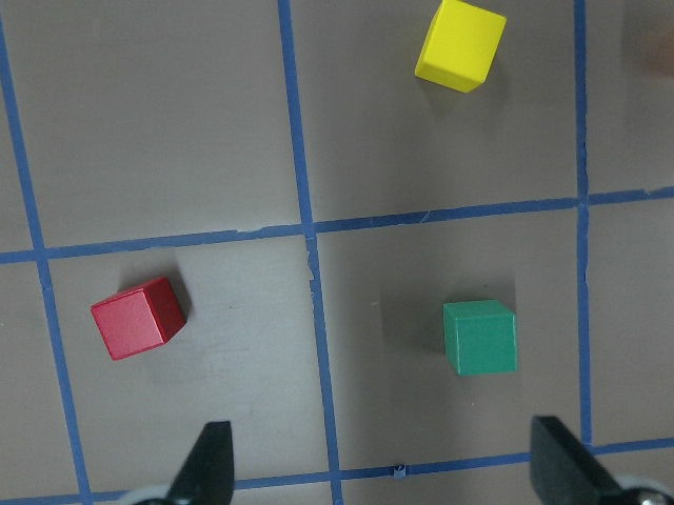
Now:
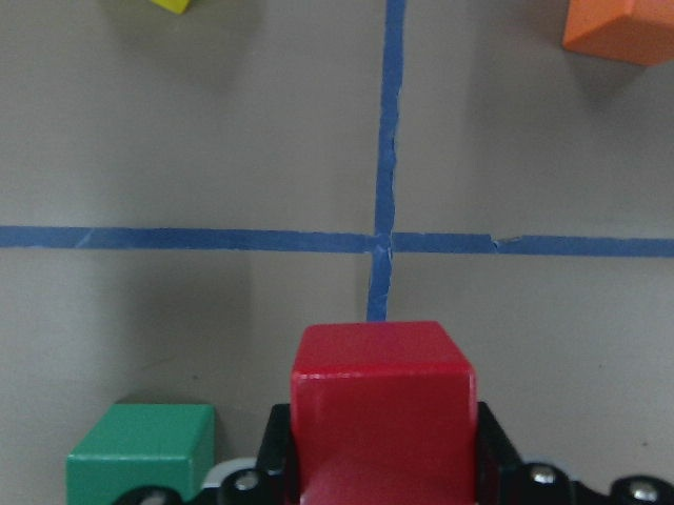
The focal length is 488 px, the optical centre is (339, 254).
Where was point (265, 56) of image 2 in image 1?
[512, 108]
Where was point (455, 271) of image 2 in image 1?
[625, 212]
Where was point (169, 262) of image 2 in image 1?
[468, 225]
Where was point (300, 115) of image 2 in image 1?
[533, 136]
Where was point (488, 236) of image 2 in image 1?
[642, 190]
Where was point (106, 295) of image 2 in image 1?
[436, 246]
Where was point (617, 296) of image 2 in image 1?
out of view
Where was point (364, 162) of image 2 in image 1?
[569, 157]
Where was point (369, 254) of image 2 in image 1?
[575, 208]
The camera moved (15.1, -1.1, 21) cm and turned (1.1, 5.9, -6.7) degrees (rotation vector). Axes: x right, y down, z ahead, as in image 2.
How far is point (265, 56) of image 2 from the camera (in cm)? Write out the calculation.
Match in image 1: (512, 108)
Lens distortion: small
With the camera's turn undone = (512, 108) rotated by (-1.1, -5.9, 6.7) degrees = (471, 140)
Parallax in x = 471 - 265 = 206 px
Pixels from centre = 471 - 339 = 132 px
Depth = (focal length * move right - pixels from centre * move ahead) / parallax = (488 * 15.1 - 132 * 21) / 206 = (7368.8 - 2772) / 206 = 4596.8 / 206 = 22.3 cm
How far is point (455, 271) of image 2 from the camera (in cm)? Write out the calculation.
Match in image 1: (625, 212)
Lens distortion: small
With the camera's turn undone = (625, 212) rotated by (-1.1, -5.9, 6.7) degrees = (563, 252)
Parallax in x = 563 - 455 = 108 px
Pixels from centre = 563 - 339 = 224 px
Depth = (focal length * move right - pixels from centre * move ahead) / parallax = (488 * 15.1 - 224 * 21) / 108 = (7368.8 - 4704) / 108 = 2664.8 / 108 = 24.7 cm
